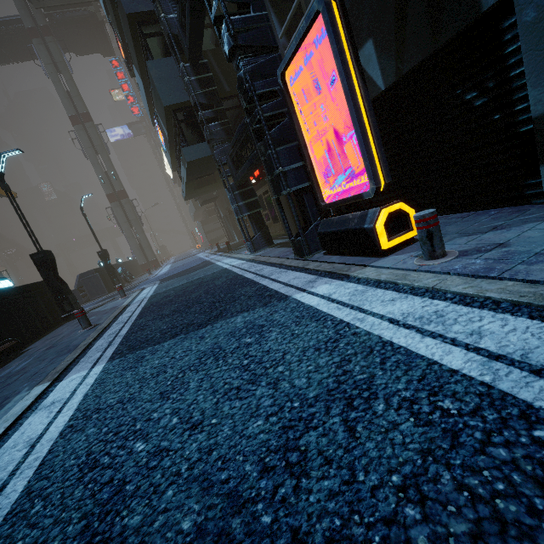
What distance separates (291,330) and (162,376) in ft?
4.74

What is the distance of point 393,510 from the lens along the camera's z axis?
102 centimetres

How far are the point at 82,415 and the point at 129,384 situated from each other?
46cm

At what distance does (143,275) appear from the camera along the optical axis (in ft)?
88.5

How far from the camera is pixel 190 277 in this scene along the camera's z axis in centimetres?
1068

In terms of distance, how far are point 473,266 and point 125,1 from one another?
42.8 ft

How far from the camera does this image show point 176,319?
5.07 metres

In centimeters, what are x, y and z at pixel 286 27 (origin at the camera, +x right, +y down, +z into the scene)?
(37, -612, 682)

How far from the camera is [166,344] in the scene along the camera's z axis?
12.7 feet

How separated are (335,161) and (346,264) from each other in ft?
13.4

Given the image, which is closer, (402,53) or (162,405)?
(162,405)

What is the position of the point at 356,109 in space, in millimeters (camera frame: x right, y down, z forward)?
(1107, -2130, 3559)

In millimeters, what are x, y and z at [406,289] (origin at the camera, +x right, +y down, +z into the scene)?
(1397, 181, 2820)

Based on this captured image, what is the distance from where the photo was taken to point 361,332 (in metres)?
2.29

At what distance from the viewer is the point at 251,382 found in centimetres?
218

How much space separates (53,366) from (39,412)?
2.23m

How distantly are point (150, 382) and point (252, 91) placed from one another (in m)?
5.16

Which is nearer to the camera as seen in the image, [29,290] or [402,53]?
[402,53]

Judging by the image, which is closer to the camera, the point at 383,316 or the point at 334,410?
the point at 334,410

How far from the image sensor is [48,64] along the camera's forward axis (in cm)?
2944

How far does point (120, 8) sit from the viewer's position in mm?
9836

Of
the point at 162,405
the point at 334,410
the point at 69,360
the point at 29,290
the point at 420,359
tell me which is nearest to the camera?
the point at 334,410

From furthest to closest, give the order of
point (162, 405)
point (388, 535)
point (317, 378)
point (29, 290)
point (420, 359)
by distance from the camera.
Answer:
point (29, 290), point (162, 405), point (317, 378), point (420, 359), point (388, 535)
